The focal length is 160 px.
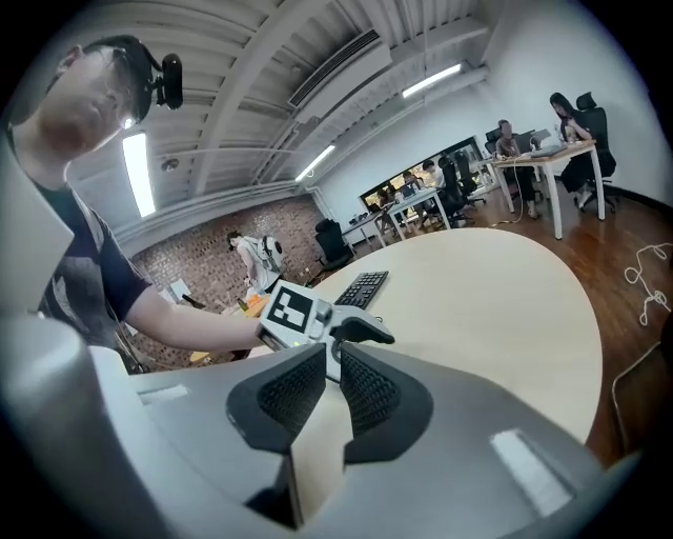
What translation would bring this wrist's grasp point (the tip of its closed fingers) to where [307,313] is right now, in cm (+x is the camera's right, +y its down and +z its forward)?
(-2.8, 0.6, 8.5)

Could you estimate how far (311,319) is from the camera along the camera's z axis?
190 millimetres

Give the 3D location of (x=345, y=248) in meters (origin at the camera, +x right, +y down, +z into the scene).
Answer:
(0.179, -0.316, 2.918)

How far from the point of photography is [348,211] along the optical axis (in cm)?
502.9

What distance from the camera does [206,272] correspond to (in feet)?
7.724

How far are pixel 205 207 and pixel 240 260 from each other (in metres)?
1.238

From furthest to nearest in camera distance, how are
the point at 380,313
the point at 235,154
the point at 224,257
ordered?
the point at 224,257 → the point at 235,154 → the point at 380,313

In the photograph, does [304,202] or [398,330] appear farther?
[304,202]

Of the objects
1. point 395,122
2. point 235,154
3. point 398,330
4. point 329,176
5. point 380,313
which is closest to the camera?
point 398,330

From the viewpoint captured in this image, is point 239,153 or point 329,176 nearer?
point 239,153

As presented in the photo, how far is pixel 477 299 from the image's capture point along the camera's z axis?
24.9 cm

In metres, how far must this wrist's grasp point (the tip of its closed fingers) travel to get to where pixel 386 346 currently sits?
0.246

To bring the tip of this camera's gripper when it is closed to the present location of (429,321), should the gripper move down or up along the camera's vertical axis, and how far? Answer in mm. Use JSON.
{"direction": "down", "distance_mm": 60}

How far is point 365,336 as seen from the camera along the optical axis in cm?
26.2

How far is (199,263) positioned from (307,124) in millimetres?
3143

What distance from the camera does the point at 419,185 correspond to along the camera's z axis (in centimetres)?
252.7

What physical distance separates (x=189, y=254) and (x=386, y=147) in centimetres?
513.7

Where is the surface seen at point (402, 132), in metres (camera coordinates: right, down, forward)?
(1.730, -3.489, 3.221)

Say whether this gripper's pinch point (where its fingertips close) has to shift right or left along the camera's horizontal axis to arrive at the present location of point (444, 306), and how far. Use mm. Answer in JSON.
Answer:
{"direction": "right", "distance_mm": 238}

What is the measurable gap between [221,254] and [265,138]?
7.542ft

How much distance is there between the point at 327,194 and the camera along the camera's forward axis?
4992 mm

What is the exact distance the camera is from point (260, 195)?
3614 mm

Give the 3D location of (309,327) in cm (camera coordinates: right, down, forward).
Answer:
(-3.1, 7.5, 18.2)

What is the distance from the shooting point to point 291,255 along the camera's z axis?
3.971 meters

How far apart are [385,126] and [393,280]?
13.705ft

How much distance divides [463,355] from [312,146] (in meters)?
4.713

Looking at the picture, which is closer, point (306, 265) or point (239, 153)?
point (239, 153)
